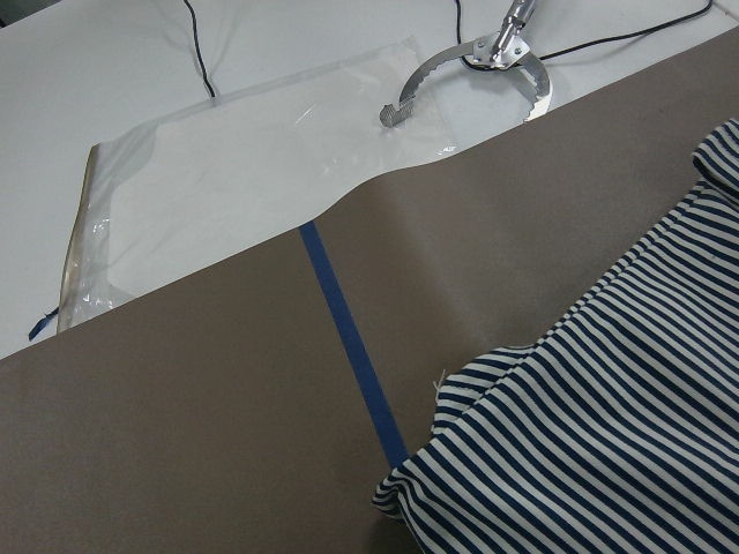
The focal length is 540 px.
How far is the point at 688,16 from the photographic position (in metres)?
0.48

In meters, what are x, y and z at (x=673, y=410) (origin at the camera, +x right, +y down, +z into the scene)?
(0.123, 0.053, 0.216)

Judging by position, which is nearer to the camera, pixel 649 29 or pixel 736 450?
pixel 736 450

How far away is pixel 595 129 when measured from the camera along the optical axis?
1.025 ft

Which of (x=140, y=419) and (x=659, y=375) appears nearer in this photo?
(x=659, y=375)

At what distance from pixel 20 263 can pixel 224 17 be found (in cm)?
37.4

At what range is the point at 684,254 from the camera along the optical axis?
0.25 meters

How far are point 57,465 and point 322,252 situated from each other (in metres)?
0.18

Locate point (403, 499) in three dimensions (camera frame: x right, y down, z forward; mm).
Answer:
(14, 89, 219)

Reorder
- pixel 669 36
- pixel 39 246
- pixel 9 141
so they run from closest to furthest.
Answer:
pixel 669 36
pixel 39 246
pixel 9 141

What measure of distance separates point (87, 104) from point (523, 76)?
500 mm

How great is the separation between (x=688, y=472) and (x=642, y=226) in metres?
0.13

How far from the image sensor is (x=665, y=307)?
236mm

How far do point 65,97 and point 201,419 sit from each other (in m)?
0.56

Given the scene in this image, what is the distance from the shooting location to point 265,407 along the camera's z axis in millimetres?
274

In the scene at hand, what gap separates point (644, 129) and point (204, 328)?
10.81 inches

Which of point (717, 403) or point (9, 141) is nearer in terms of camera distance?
point (717, 403)

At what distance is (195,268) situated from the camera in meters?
0.46

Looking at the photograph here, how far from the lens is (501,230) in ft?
0.96

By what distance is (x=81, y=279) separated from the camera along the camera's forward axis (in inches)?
19.20

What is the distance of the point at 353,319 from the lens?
0.29 meters

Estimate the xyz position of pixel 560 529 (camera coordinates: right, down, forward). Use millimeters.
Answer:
(71, 93, 201)

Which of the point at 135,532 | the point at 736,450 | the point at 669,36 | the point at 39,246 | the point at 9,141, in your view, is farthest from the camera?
the point at 9,141
